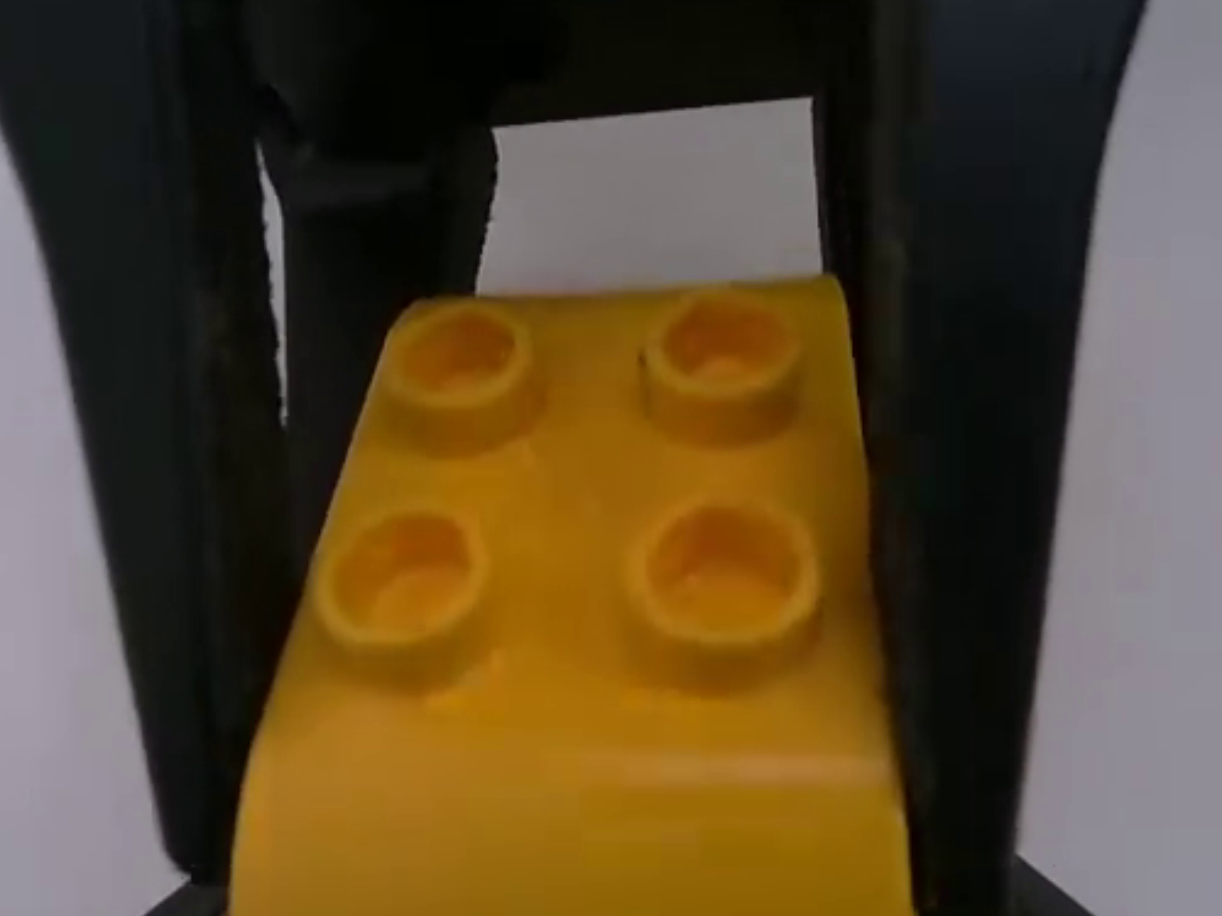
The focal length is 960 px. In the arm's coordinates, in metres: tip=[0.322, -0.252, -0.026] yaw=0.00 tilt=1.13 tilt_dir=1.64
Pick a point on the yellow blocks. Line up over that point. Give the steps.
Yellow blocks: at (584, 735)
Going straight down, the gripper lands at: (608, 870)
Gap right in the image ≈ 0.006 m, after correcting for the viewing angle (in raw pixels, the point is left of the landing spot)
Gap up in the image ≈ -0.010 m, after correcting for the viewing angle (in raw pixels, the point is above the landing spot)
Image right, in the arm's axes = (cos(yaw), sin(yaw)) = (cos(0.00), sin(0.00)) = (1.000, 0.000)
Image up, in the arm's axes = (-sin(yaw), cos(yaw)) = (0.000, 1.000)
Move = gap right * image right + gap up * image up = 0.006 * (1.000, 0.000) + (-0.010) * (0.000, 1.000) = (0.006, -0.010) m
Target = tip + move = (0.322, -0.252) + (0.006, -0.010) = (0.328, -0.262) m
Length of the move = sqrt(0.006^2 + (-0.010)^2) = 0.012 m
Lined up already (within 0.02 m)? 0.012 < 0.02, so yes
